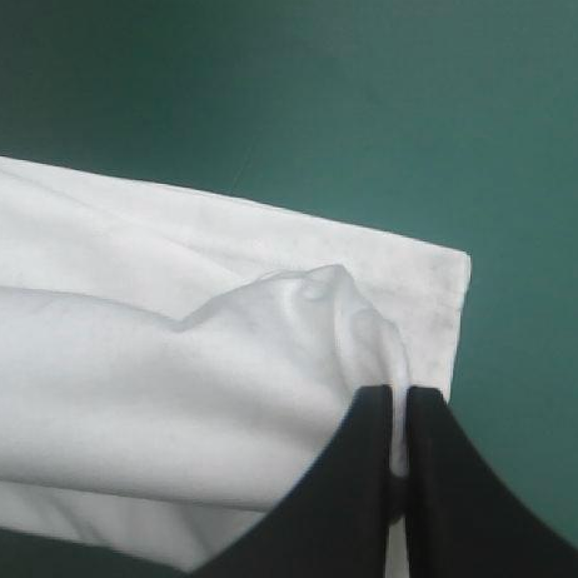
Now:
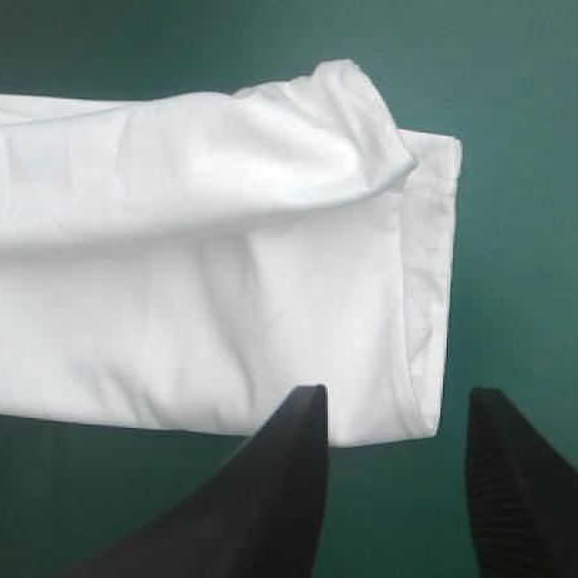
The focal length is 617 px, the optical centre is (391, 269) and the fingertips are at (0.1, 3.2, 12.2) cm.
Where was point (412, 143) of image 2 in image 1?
[421, 254]
